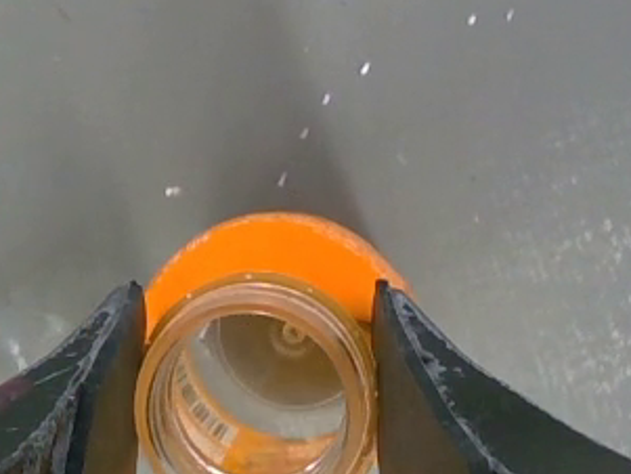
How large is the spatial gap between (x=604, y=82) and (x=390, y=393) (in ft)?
0.455

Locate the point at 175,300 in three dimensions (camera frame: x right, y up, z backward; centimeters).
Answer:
(-2.6, -1.2, -15.1)

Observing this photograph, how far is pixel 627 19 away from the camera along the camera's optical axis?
8.87 inches

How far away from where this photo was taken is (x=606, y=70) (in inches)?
8.96

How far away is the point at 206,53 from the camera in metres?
0.238

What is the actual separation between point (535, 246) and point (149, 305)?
0.406 feet

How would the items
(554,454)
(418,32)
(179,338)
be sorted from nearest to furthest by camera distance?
(554,454)
(179,338)
(418,32)

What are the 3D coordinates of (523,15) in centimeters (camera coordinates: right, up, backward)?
(5.8, 6.2, -22.8)

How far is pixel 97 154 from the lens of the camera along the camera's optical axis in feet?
0.804

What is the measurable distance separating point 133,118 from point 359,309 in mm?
118

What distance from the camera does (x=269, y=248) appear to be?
0.161 meters

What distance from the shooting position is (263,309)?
0.133m

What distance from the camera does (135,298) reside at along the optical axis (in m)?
0.150

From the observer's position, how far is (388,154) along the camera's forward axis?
23.7 centimetres

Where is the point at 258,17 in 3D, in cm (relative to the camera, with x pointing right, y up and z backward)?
(-1.6, 6.4, -23.5)

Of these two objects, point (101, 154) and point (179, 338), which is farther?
point (101, 154)

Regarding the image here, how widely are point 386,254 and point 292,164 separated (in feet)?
0.124

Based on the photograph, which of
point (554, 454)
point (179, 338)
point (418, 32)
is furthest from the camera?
point (418, 32)

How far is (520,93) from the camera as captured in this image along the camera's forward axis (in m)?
0.231

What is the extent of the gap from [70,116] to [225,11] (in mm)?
57

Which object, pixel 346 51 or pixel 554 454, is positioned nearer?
pixel 554 454

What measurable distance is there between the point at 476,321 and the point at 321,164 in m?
0.064
